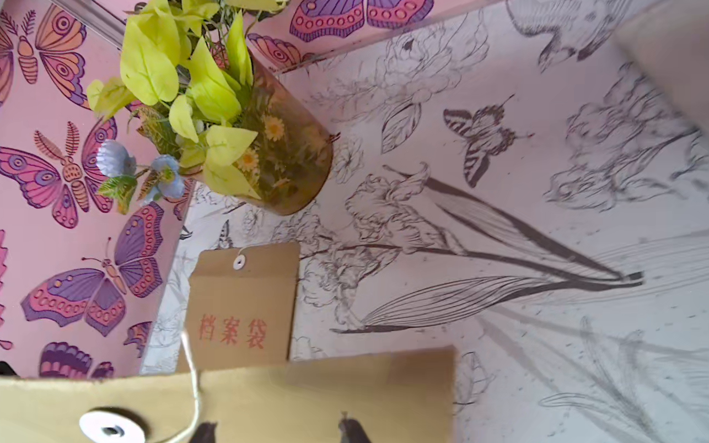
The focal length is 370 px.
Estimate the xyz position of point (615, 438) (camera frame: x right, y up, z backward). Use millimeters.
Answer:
(176, -143, -301)

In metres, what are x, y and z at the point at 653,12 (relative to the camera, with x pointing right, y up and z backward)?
(0.238, 0.159, -0.370)

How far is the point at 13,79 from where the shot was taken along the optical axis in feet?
1.63

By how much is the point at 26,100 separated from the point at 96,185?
166mm

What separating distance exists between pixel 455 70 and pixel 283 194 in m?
0.24

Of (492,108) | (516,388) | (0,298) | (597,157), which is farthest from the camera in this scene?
(0,298)

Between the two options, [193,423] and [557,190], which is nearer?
[193,423]

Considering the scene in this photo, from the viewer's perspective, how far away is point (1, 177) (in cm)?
48.8

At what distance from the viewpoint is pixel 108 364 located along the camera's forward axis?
635 millimetres

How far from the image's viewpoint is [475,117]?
0.43 metres

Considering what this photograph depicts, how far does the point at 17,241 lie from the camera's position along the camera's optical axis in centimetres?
50.7

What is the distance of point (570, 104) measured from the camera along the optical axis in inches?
15.30

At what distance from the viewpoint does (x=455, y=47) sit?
47.2cm

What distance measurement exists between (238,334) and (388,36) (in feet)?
1.47

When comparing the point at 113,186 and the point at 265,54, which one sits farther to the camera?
the point at 265,54

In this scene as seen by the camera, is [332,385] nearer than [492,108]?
Yes

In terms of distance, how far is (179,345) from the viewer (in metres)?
0.58

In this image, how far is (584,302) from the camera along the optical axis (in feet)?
1.10

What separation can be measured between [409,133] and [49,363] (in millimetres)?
685

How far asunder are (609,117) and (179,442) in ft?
1.31

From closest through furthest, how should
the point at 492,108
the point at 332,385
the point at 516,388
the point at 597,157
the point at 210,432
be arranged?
the point at 210,432 < the point at 332,385 < the point at 516,388 < the point at 597,157 < the point at 492,108

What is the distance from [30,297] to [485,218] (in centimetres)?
68.7

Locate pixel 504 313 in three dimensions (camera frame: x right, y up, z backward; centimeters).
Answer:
(12.6, -7.6, -35.9)
